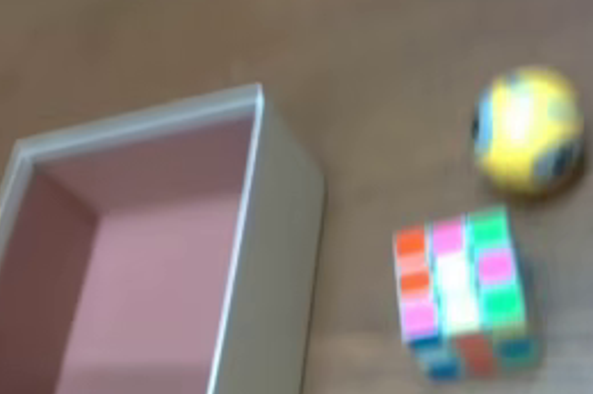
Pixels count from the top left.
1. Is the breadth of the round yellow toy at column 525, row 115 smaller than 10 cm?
yep
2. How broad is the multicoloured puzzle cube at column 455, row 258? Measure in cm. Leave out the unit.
5.6
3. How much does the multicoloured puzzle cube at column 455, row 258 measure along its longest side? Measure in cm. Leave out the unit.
7.8
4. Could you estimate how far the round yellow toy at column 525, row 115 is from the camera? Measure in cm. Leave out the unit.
36.7
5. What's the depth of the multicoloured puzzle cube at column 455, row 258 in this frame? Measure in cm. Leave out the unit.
35.0
